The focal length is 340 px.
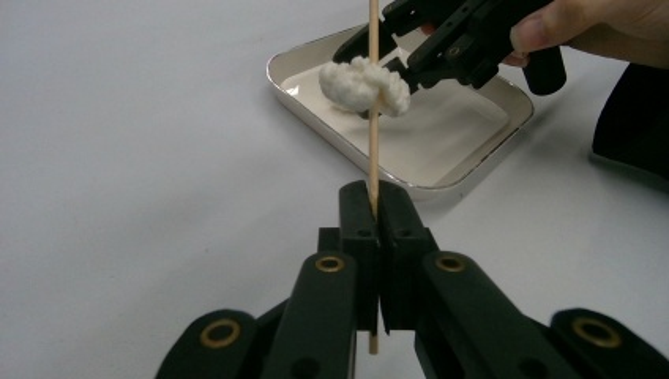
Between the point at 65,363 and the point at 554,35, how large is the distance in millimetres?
248

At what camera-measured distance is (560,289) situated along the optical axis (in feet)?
0.560

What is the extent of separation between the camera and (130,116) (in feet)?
0.676

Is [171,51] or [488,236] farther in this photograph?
[171,51]

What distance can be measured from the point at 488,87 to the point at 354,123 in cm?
11.9

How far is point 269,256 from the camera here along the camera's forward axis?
0.160m

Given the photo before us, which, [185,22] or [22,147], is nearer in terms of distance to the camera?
[22,147]

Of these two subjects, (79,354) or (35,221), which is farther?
(35,221)

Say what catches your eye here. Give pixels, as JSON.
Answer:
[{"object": "thin wooden skewer", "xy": [374, 142]}]

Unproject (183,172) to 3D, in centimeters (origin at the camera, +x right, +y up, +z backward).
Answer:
(-8.2, 0.9, -18.5)

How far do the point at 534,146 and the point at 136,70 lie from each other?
284 millimetres

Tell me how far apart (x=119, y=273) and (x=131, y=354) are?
35 millimetres

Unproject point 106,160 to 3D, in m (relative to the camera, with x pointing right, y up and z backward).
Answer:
(-0.123, 0.016, -0.183)

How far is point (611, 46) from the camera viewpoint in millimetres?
196

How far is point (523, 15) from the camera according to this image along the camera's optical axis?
0.166m

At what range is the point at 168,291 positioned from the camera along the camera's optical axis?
14.4 centimetres

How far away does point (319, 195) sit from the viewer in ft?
0.616

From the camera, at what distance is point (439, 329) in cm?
6.5
